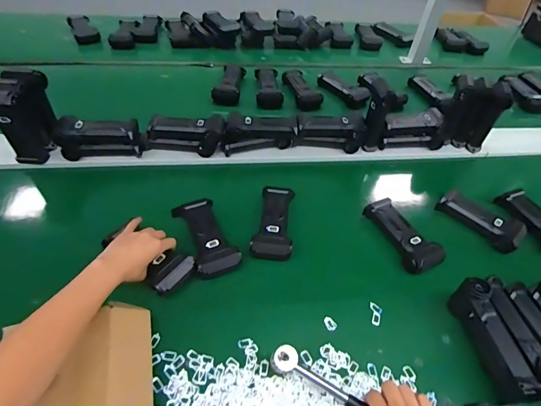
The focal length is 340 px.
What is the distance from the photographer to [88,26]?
113.7 centimetres

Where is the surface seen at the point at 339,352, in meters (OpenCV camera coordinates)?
(0.099, 0.214, 0.493)

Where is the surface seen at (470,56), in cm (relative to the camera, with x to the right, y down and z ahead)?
(72.5, -53.2, 123.6)

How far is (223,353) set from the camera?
1.589ft

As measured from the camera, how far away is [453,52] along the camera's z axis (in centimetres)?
123.3

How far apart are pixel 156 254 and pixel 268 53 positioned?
0.90 meters

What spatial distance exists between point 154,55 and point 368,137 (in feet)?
2.62

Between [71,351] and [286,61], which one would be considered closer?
[71,351]

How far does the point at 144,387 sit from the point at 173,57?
3.528ft

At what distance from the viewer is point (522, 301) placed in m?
0.51

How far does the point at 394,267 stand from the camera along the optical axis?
2.067 feet

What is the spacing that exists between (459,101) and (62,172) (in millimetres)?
908

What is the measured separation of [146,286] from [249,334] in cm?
18.1

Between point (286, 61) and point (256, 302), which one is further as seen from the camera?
point (286, 61)

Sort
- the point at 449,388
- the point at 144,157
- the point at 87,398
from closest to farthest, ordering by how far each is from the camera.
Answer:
1. the point at 87,398
2. the point at 449,388
3. the point at 144,157

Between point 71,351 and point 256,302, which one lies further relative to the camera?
point 256,302

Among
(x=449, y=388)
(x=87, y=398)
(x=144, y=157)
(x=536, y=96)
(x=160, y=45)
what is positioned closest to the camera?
(x=87, y=398)

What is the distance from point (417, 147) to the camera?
2.772 ft

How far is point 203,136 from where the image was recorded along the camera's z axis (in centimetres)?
73.2

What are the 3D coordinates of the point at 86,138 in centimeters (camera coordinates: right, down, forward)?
(-37.6, -13.2, 71.2)

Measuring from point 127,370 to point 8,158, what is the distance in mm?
629

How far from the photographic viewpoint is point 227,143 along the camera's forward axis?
0.75 m

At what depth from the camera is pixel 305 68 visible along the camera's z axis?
1.16m
